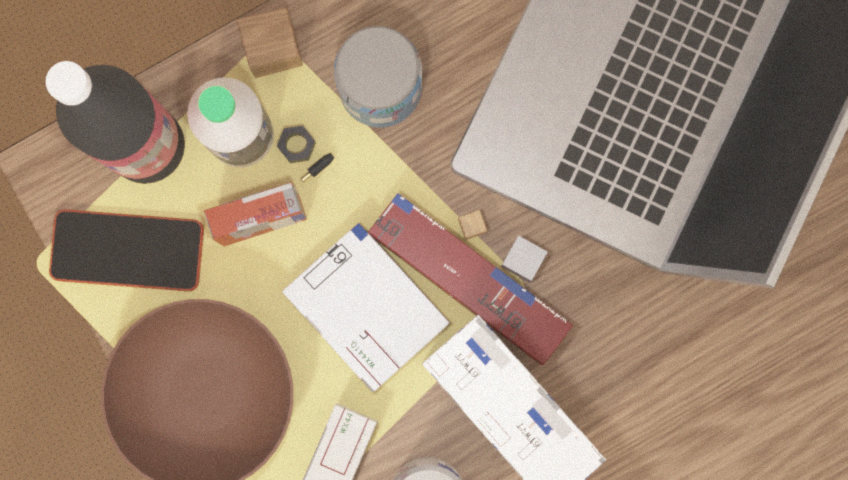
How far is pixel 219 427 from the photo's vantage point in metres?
1.30

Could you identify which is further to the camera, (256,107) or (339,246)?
(339,246)

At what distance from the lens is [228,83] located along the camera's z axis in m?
1.21

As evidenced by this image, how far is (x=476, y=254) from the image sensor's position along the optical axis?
50.38 inches

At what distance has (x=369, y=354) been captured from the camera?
1.28 m

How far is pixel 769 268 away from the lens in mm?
1112

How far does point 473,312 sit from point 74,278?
0.38 metres

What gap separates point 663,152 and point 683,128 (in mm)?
31

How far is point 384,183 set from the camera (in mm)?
1323

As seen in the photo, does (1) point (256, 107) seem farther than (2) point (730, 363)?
No

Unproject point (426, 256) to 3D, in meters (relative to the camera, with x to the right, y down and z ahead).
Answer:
(0.002, 0.015, 1.279)

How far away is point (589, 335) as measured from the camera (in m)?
1.31

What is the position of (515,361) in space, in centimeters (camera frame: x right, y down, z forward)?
(7.4, 9.8, 110.1)

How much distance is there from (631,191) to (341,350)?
1.035 feet

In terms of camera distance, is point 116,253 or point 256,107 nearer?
point 256,107

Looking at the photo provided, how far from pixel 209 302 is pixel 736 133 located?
517 mm

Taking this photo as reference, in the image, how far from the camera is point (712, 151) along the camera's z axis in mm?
1316
